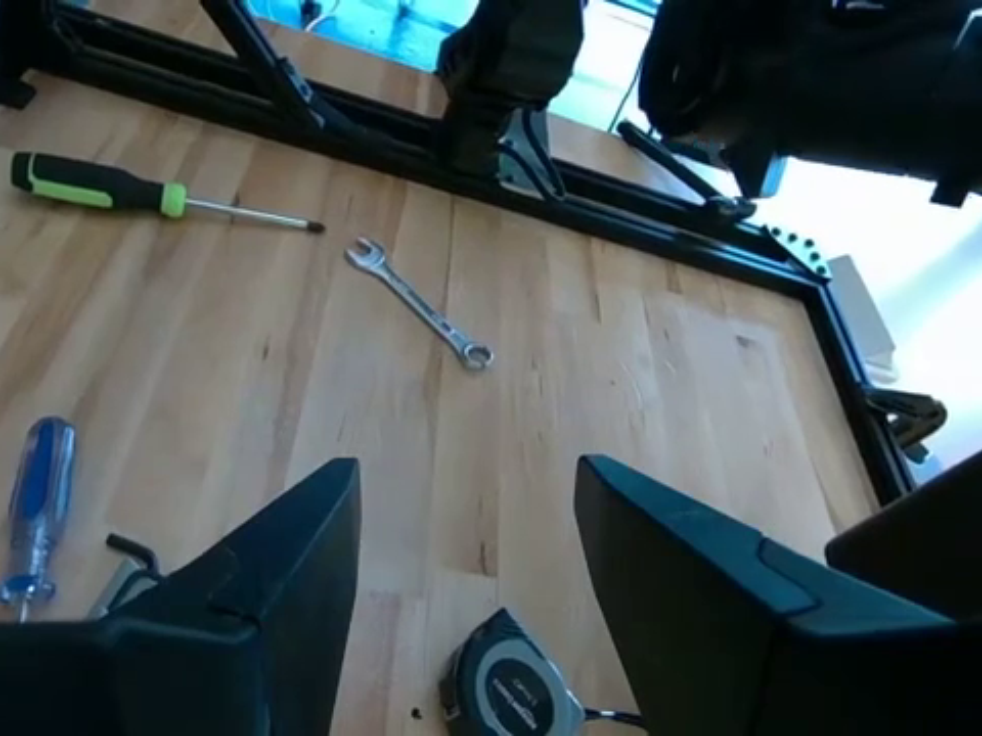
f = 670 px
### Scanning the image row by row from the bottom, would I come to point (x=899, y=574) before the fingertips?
yes

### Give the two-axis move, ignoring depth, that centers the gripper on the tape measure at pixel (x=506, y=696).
3.4 cm right, 19.9 cm down

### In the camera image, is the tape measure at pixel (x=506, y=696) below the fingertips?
yes

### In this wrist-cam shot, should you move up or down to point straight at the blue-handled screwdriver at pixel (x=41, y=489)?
down

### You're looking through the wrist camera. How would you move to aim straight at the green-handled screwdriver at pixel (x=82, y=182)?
23.0 cm left, 1.8 cm up

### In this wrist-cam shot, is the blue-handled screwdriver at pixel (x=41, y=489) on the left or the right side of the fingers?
left

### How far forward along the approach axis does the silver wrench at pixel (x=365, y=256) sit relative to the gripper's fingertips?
about 40.5 cm

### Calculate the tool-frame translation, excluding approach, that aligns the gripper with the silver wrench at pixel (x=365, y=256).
4.7 cm left, 4.1 cm down

